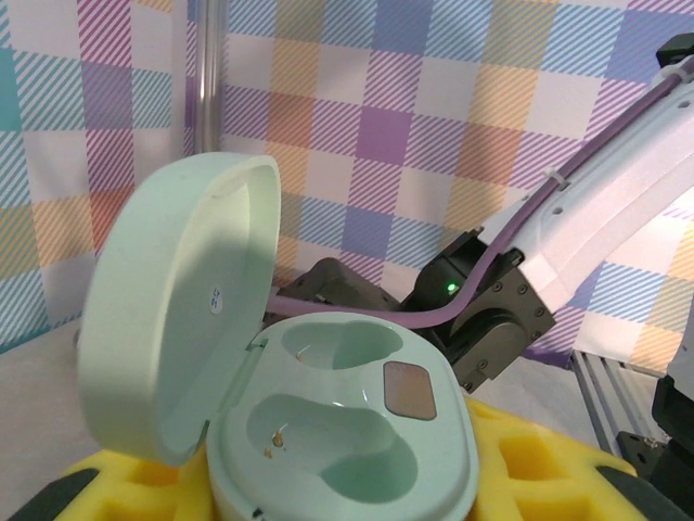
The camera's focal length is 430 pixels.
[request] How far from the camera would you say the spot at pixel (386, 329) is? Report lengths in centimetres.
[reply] 9.3 centimetres
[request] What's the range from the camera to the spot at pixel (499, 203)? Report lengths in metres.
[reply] 0.707 metres
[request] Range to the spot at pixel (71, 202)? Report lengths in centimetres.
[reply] 58.6 centimetres
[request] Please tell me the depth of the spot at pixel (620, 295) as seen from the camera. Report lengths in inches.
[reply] 27.0 inches
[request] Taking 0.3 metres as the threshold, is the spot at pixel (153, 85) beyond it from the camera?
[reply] Yep
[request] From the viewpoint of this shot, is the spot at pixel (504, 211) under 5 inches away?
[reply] Nope
